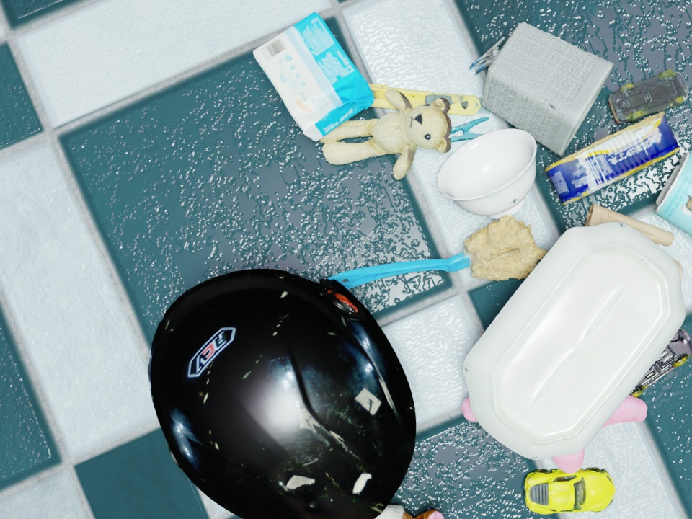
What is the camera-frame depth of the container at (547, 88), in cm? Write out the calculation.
Edges: (495, 56), (588, 112)
True span across the line of sight ≈ 12.1 cm
Apparent span = sqrt((588 - 495)^2 + (112 - 56)^2) = 109 px
Focal length ≈ 660 px
Depth = focal length * true span / apparent span = 660 * 12.1 / 109 = 73.3 cm
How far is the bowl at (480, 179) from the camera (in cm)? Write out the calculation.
Edges: (437, 173), (535, 173)
True span across the line of sight ≈ 11.0 cm
Apparent span = 535 - 437 = 98 px
Depth = focal length * true span / apparent span = 660 * 11.0 / 98 = 74.1 cm
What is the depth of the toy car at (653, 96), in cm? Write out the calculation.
Edges: (611, 109), (685, 82)
True span across the line of sight ≈ 9.3 cm
Apparent span = sqrt((685 - 611)^2 + (109 - 82)^2) = 79 px
Depth = focal length * true span / apparent span = 660 * 9.3 / 79 = 77.7 cm
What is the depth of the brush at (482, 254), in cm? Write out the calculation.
Edges: (347, 288), (529, 225)
True span across the line of sight ≈ 22.0 cm
Apparent span = sqrt((529 - 347)^2 + (288 - 225)^2) = 193 px
Depth = focal length * true span / apparent span = 660 * 22.0 / 193 = 75.2 cm
